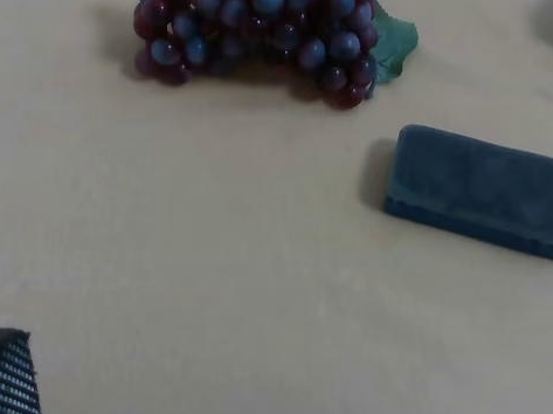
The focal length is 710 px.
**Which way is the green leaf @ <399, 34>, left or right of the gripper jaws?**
Right.

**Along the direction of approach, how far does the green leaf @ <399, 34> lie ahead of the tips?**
37.3 cm.

